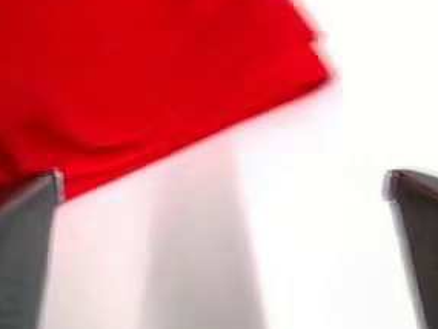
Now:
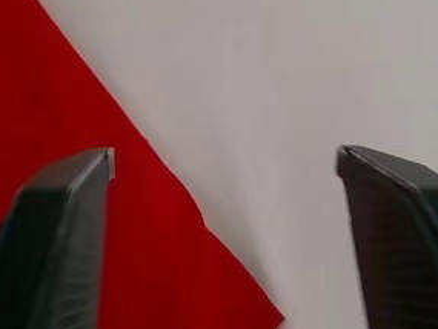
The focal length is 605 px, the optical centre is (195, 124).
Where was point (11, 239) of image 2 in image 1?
on the gripper
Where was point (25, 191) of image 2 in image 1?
on the gripper
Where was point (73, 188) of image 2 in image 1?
on the gripper
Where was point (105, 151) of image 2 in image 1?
on the gripper
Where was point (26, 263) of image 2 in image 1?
on the gripper
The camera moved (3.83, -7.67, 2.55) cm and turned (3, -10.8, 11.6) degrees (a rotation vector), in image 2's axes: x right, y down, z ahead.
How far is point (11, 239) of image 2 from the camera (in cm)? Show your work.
Same point in image 1: it moves with the camera, so can't triangulate
Depth ≈ 6.7 cm
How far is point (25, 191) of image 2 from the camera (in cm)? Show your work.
Same point in image 1: it moves with the camera, so can't triangulate
Depth ≈ 7.5 cm
